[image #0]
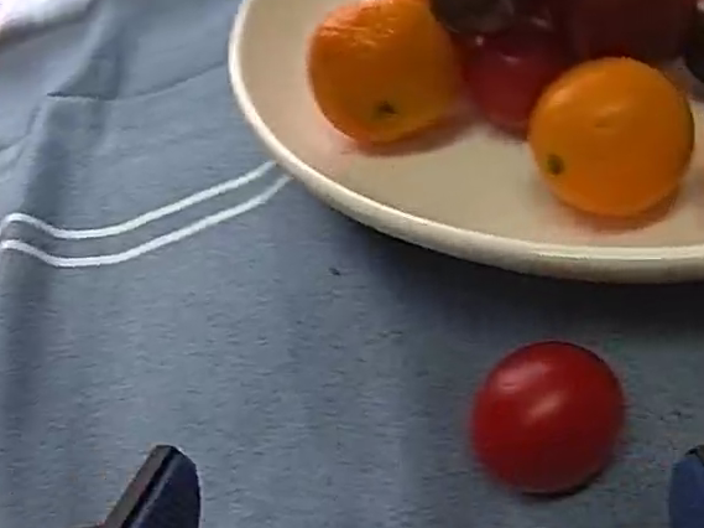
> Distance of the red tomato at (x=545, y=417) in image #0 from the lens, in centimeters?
14.0
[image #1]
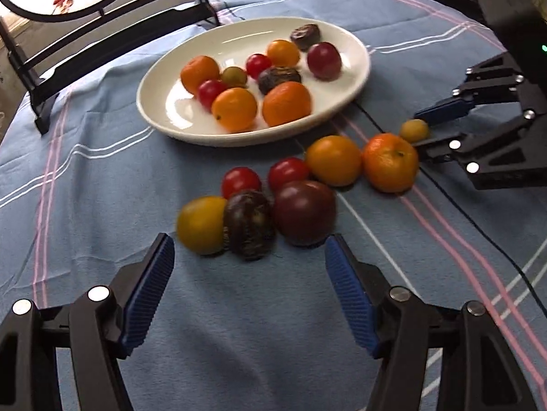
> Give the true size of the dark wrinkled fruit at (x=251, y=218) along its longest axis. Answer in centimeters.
4.4
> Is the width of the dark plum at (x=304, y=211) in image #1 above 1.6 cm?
yes
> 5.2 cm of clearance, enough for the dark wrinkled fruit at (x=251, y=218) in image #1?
yes
